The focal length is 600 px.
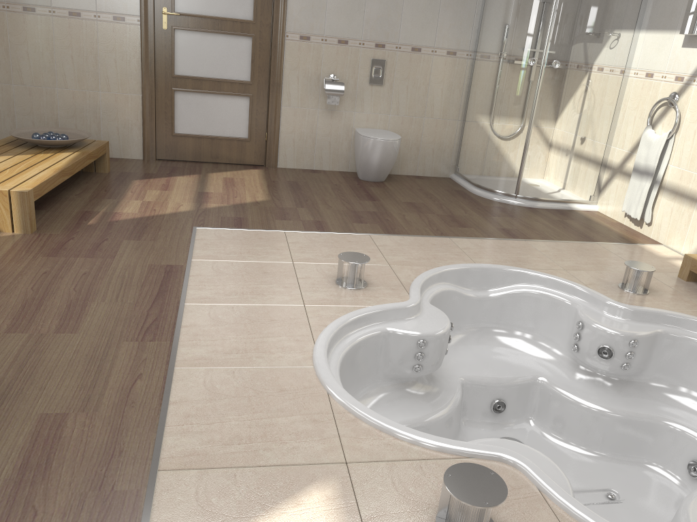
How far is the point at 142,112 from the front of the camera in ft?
15.4

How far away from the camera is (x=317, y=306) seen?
255 cm

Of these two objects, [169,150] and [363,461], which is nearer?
[363,461]

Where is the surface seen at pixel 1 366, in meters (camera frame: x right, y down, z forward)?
(-1.10, 0.33, 1.90)

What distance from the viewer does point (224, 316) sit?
2381 millimetres

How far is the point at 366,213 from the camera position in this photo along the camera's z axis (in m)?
4.00

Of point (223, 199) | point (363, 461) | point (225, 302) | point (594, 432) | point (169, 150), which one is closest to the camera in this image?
point (363, 461)

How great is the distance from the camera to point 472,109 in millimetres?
4997

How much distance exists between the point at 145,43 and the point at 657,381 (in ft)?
13.3

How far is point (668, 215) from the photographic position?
396 centimetres

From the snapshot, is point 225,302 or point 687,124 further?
point 687,124

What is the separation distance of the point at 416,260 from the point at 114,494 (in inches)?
81.7

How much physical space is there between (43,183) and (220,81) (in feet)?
6.47

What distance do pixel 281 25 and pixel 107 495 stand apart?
157 inches

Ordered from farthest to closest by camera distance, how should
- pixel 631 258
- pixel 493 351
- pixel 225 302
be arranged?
pixel 631 258 → pixel 493 351 → pixel 225 302

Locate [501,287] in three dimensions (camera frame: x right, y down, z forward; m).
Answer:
(0.82, 0.14, 3.23)

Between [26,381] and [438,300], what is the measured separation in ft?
6.11

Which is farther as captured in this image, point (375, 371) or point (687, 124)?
point (687, 124)

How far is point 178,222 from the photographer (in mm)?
3421

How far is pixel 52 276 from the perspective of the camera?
2567 millimetres

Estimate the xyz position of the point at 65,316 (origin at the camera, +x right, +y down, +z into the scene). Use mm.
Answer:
(-1058, 207, 2253)

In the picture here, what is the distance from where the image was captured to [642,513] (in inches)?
98.1

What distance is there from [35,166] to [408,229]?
86.2 inches
